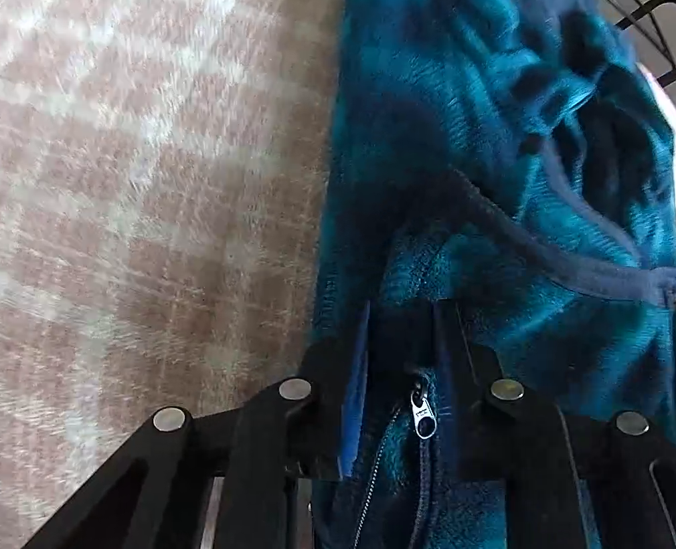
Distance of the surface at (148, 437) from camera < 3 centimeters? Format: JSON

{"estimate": false}

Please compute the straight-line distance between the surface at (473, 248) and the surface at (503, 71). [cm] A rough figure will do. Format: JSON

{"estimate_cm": 11}

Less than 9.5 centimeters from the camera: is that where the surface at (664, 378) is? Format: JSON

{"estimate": false}

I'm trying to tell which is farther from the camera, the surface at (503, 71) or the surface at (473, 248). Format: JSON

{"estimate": "surface at (503, 71)"}

